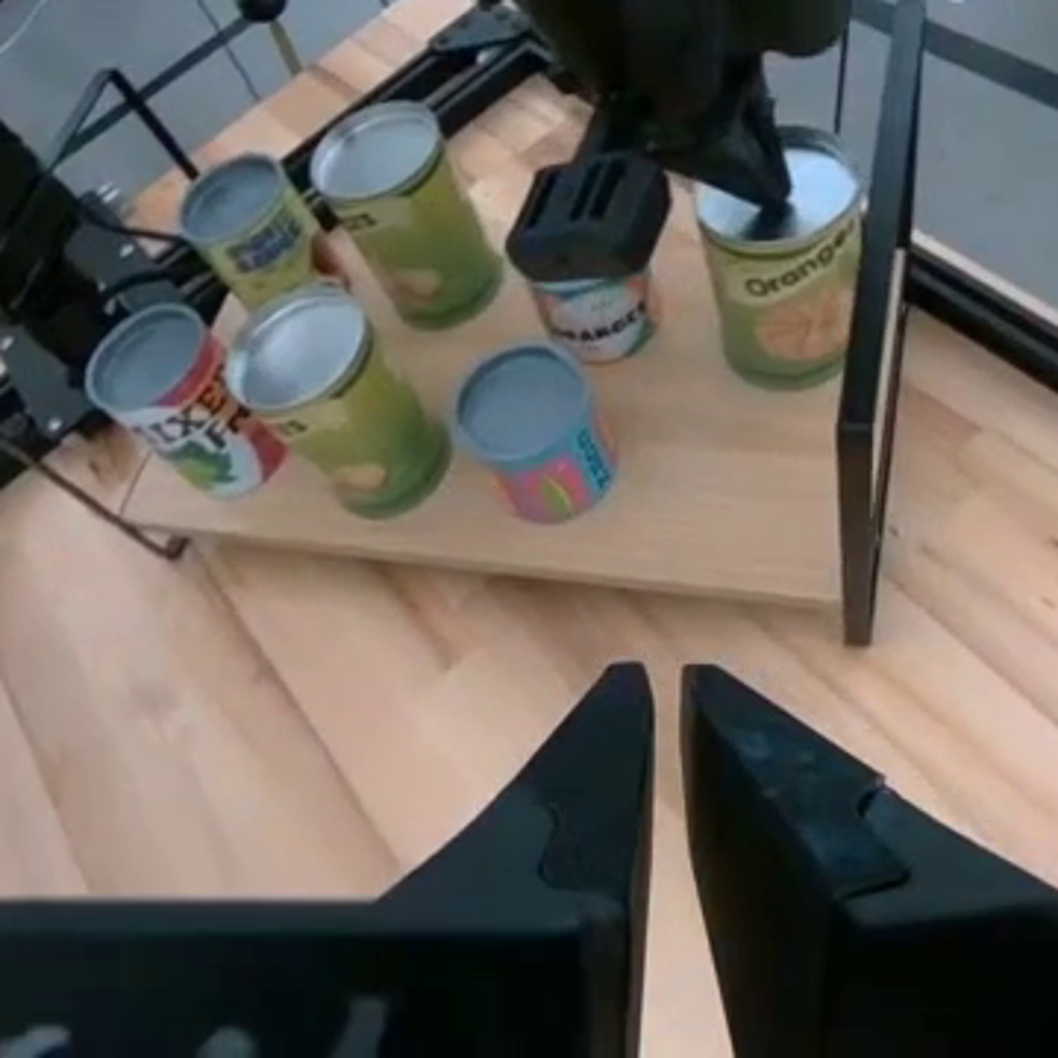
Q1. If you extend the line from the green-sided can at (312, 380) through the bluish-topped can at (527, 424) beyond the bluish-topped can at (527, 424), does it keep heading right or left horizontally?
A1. right

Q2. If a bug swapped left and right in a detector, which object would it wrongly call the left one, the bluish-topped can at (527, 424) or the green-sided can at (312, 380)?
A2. the bluish-topped can

